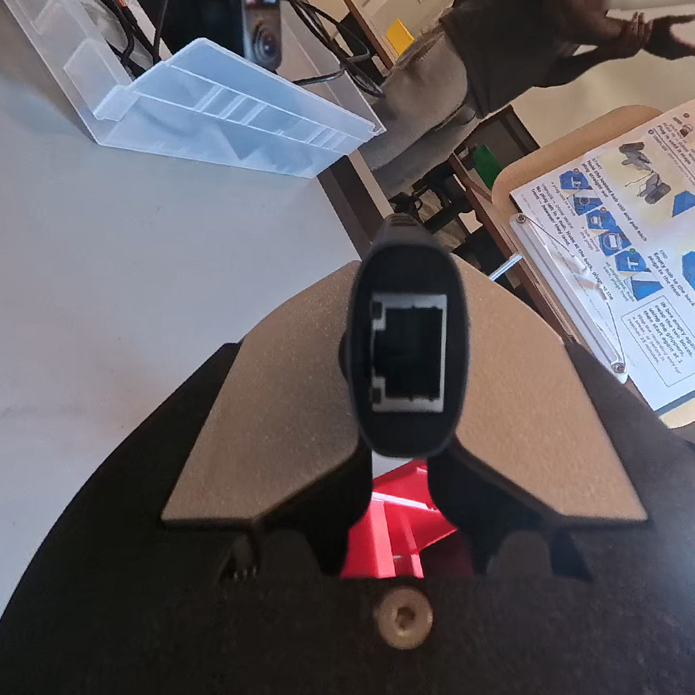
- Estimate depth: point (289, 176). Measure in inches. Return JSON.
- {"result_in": 19.0}
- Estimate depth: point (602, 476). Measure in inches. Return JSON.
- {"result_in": 2.6}
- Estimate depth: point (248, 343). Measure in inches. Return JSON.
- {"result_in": 3.9}
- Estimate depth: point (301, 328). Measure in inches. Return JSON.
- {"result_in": 4.0}
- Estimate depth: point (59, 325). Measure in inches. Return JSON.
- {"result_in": 8.8}
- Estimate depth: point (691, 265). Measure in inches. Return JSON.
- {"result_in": 17.4}
